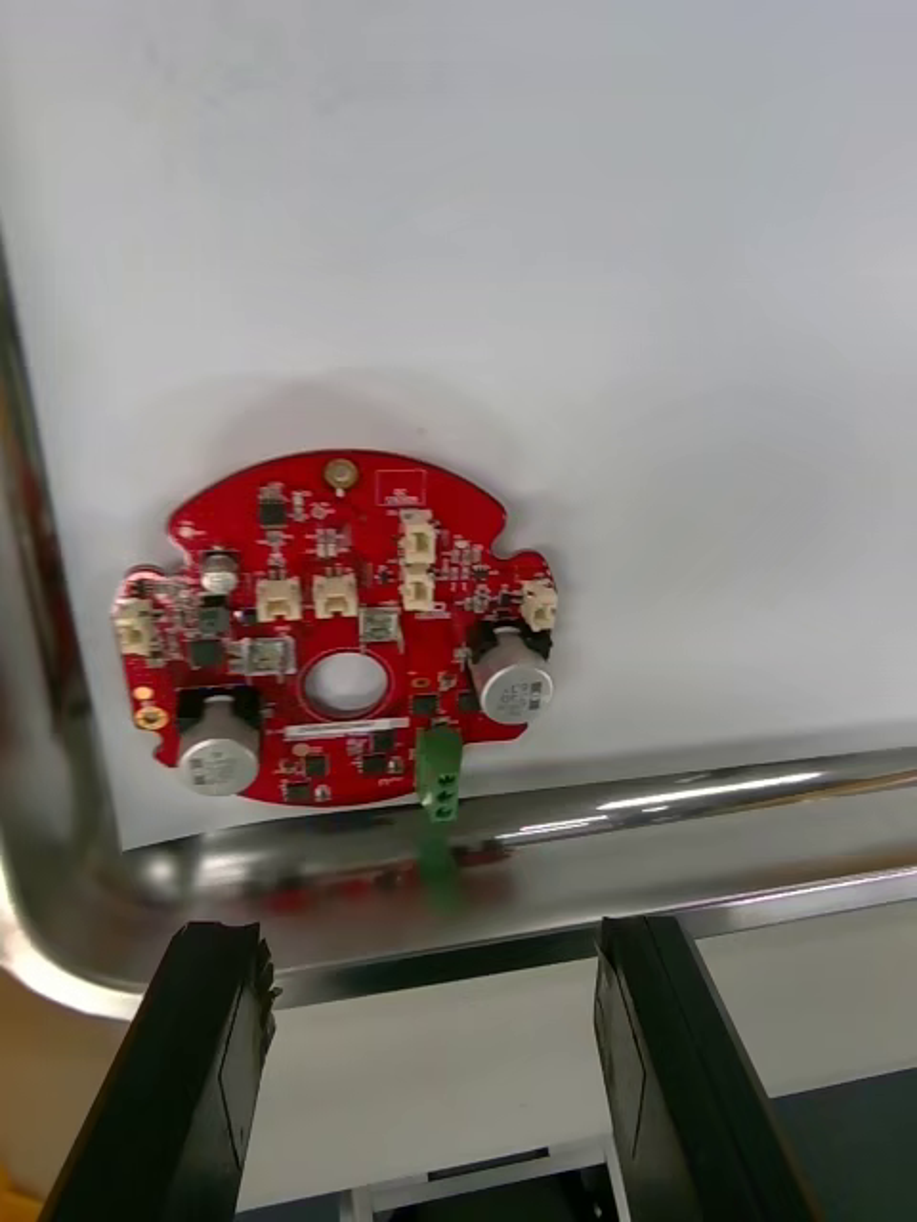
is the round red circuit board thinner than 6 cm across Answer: no
